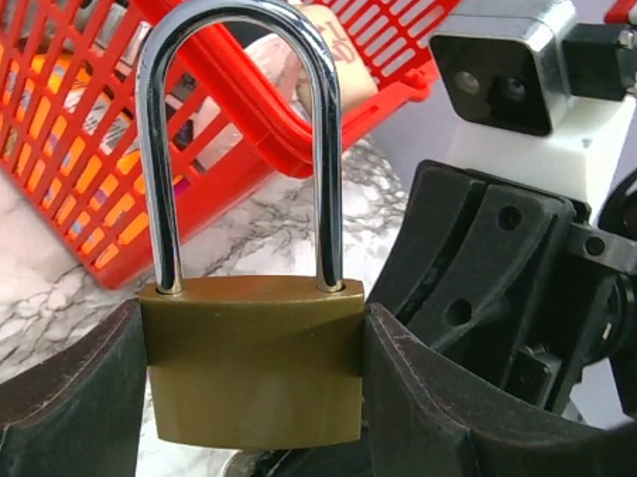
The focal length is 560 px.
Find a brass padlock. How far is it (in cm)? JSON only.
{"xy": [254, 354], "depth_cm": 13.7}
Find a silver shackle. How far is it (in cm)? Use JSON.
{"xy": [213, 7], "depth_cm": 12.1}
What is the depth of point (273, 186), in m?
0.601
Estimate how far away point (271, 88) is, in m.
0.231
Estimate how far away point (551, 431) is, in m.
0.066
